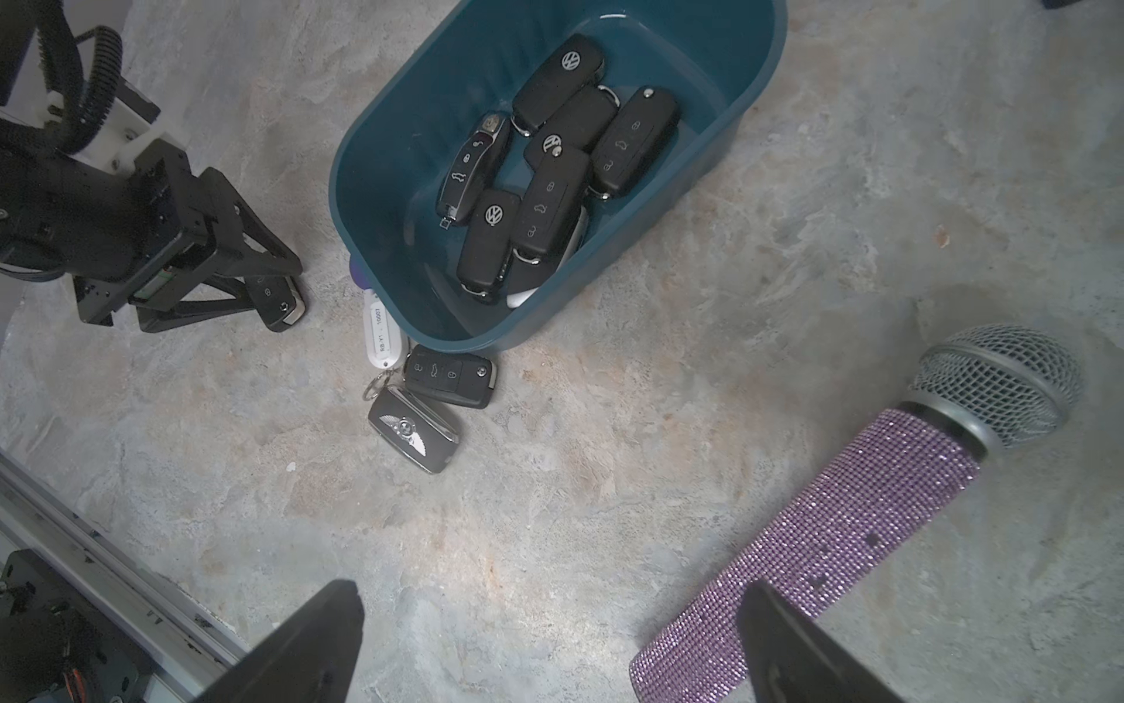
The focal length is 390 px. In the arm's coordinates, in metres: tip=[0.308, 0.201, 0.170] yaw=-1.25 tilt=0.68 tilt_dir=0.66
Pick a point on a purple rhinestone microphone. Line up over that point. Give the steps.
Purple rhinestone microphone: at (850, 529)
Where the gripper would land: (616, 501)
Error right in the picture: about 0.110 m
Error up in the picture: about -0.002 m
Picture right, in the arm's axes = (cos(yaw), sin(yaw)) = (cos(-1.25), sin(-1.25)) = (0.315, -0.949)
Picture up, in the arm's axes = (-sin(yaw), cos(yaw)) = (0.949, 0.315)
Move = error right * picture right + error up * picture up = 0.110 * (0.315, -0.949) + (-0.002) * (0.949, 0.315) = (0.033, -0.105) m
New position = tip + move = (0.308, 0.201) + (0.033, -0.105) = (0.341, 0.096) m
Length of the move = sqrt(0.033^2 + (-0.105)^2) = 0.110 m
Lined up before moving (within 0.02 m)? 0.110 >= 0.02, so no
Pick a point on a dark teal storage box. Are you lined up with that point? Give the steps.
Dark teal storage box: at (377, 183)
Where the gripper would land: (616, 501)
Error right in the picture: about -0.152 m
Error up in the picture: about 0.196 m
Picture right, in the arm's axes = (cos(yaw), sin(yaw)) = (cos(-1.25), sin(-1.25)) = (0.315, -0.949)
Picture up, in the arm's axes = (-sin(yaw), cos(yaw)) = (0.949, 0.315)
Move = error right * picture right + error up * picture up = -0.152 * (0.315, -0.949) + 0.196 * (0.949, 0.315) = (0.138, 0.206) m
New position = tip + move = (0.308, 0.201) + (0.138, 0.206) = (0.446, 0.407) m
Length of the move = sqrt(0.138^2 + 0.206^2) = 0.248 m
Lined up (within 0.02 m)? 0.248 >= 0.02, so no
